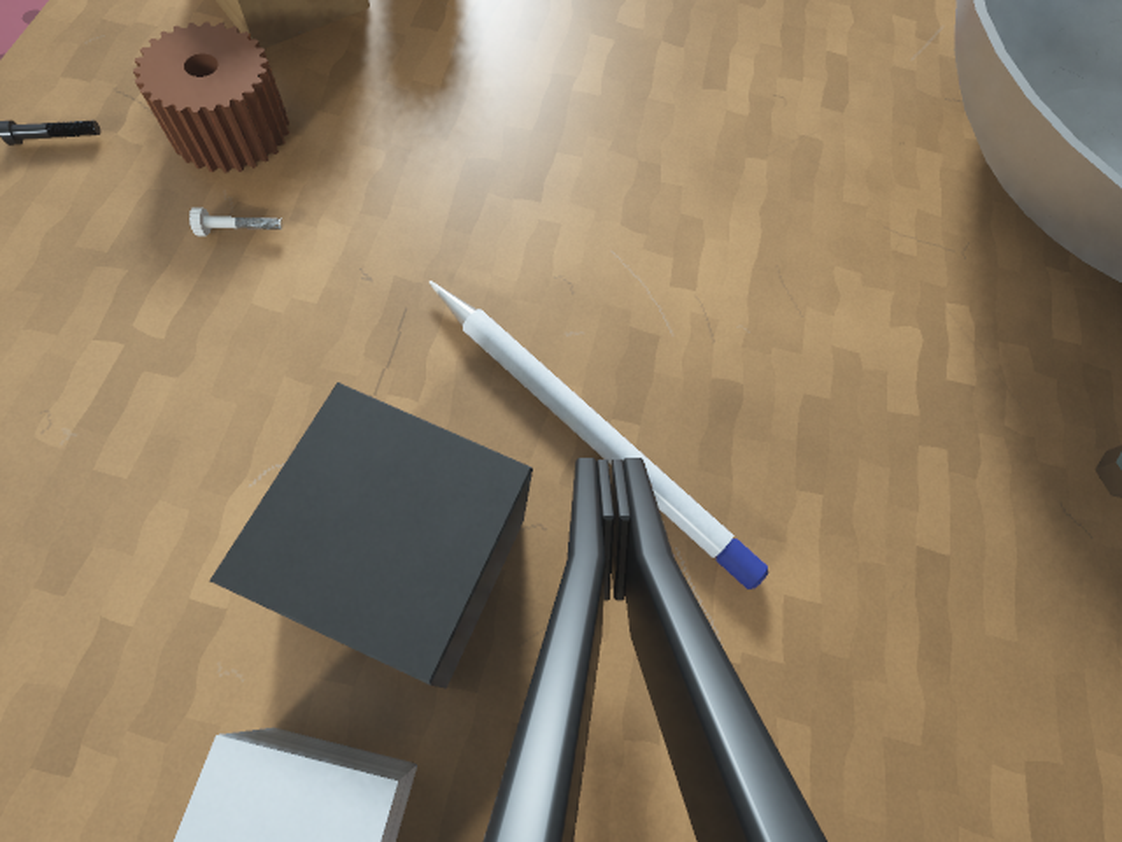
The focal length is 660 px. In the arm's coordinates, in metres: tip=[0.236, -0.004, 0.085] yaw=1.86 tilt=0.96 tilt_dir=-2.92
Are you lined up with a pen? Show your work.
Pen: at (607, 441)
Where the gripper would land, going straight down: (590, 529)
Offset right in the image ≈ 0.004 m
Offset up in the image ≈ 0.020 m
Image right, in the arm's axes = (cos(yaw), sin(yaw)) = (cos(1.86), sin(1.86)) = (-0.285, 0.958)
Image up, in the arm's axes = (-sin(yaw), cos(yaw)) = (-0.958, -0.285)
Move = offset right * image right + offset up * image up = 0.004 * (-0.285, 0.958) + 0.020 * (-0.958, -0.285) = (-0.020, -0.002) m
Target = tip + move = (0.236, -0.004) + (-0.020, -0.002) = (0.216, -0.006) m
Distance to move = sqrt((-0.020)^2 + (-0.002)^2) = 0.02010 m
Lined up (within 0.02 m)? 0.02010 >= 0.02, so no
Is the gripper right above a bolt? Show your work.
Bolt: at (207, 221)
Where the gripper would land, going straight down: (590, 529)
Offset right in the image ≈ -0.100 m
Offset up in the image ≈ 0.080 m
Image right, in the arm's axes = (cos(yaw), sin(yaw)) = (cos(1.86), sin(1.86)) = (-0.285, 0.958)
Image up, in the arm's axes = (-sin(yaw), cos(yaw)) = (-0.958, -0.285)
Move = offset right * image right + offset up * image up = -0.100 * (-0.285, 0.958) + 0.080 * (-0.958, -0.285) = (-0.048, -0.119) m
Target = tip + move = (0.236, -0.004) + (-0.048, -0.119) = (0.188, -0.123) m
Distance to move = sqrt((-0.048)^2 + (-0.119)^2) = 0.128 m
Lined up (within 0.02 m)? 0.128 >= 0.02, so no
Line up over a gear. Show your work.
Gear: at (218, 104)
Where the gripper would land, going straight down: (590, 529)
Offset right in the image ≈ -0.096 m
Offset up in the image ≈ 0.104 m
Image right, in the arm's axes = (cos(yaw), sin(yaw)) = (cos(1.86), sin(1.86)) = (-0.285, 0.958)
Image up, in the arm's axes = (-sin(yaw), cos(yaw)) = (-0.958, -0.285)
Move = offset right * image right + offset up * image up = -0.096 * (-0.285, 0.958) + 0.104 * (-0.958, -0.285) = (-0.072, -0.122) m
Target = tip + move = (0.236, -0.004) + (-0.072, -0.122) = (0.164, -0.126) m
Distance to move = sqrt((-0.072)^2 + (-0.122)^2) = 0.142 m
Lined up already (within 0.02 m)? 0.142 >= 0.02, so no
